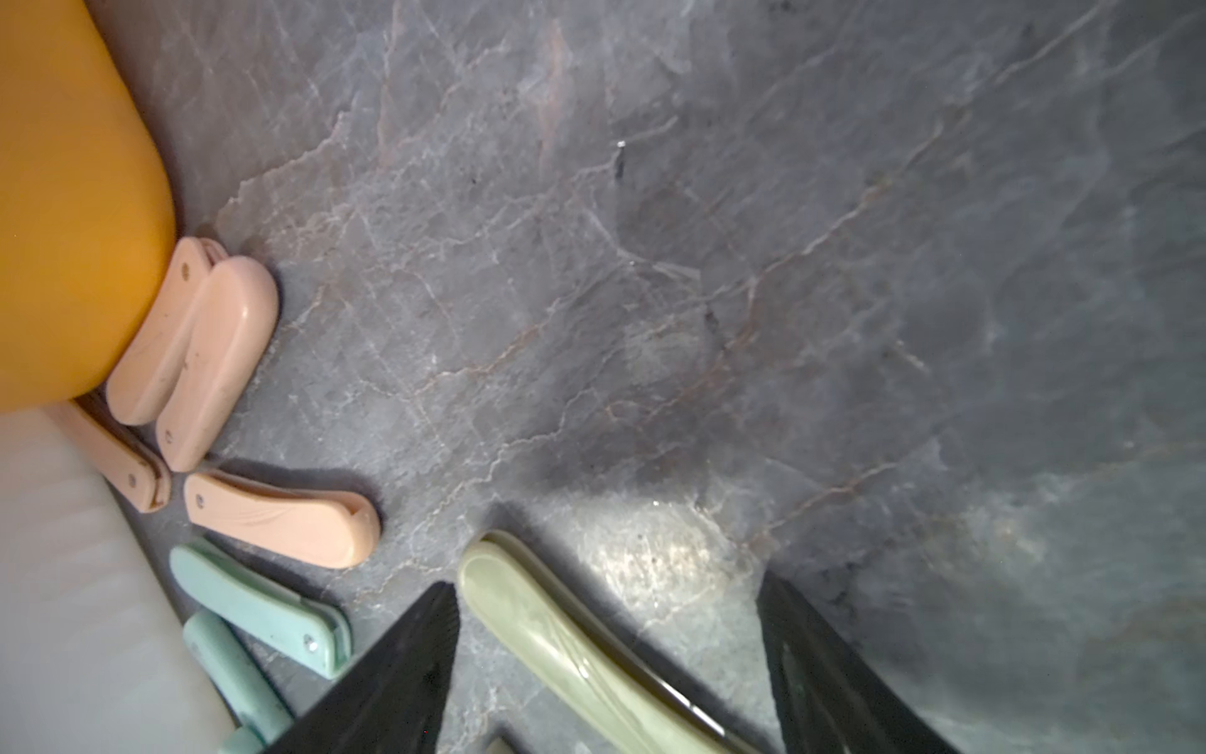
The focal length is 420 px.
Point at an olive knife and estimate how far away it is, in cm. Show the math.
Position in the image: (561, 652)
Endpoints: (566, 704), (621, 642)
Size in the image = sqrt((621 - 566)^2 + (704 - 642)^2) = 83 px
Real size ≈ 2.2 cm
Distance = focal length * real size / size in the image = 420 * 2.2 / 83 = 11.1 cm
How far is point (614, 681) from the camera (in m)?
0.104
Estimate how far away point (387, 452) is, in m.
0.129
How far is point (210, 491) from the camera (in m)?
0.156
